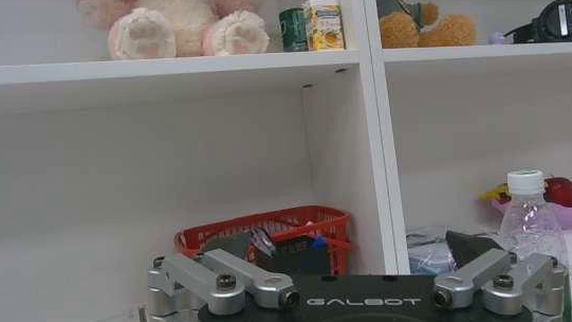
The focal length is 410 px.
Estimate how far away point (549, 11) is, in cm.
80.6
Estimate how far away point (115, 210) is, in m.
0.646
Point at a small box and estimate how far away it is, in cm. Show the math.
Location: (320, 13)
Edge pixels: (305, 27), (342, 22)
Size in the image = sqrt((342 - 305)**2 + (27 - 22)**2) = 37 px
Real size ~ 5.2 cm
Depth = focal length * real size / size in the image = 410 * 5.2 / 37 = 57.6 cm
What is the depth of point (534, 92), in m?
1.010
